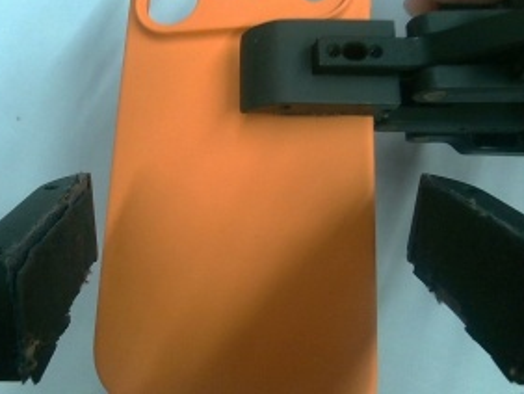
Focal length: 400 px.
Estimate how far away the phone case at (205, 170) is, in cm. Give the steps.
True size ≈ 5.8 cm
Endpoints: (114, 170), (374, 170)
Size in the image = 374 − 114 = 260 px
Distance = focal length × true size ÷ size in the image = 400 × 5.8 ÷ 260 = 8.9 cm
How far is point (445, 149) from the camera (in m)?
0.207
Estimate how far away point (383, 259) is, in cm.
18.9
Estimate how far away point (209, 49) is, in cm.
9.7
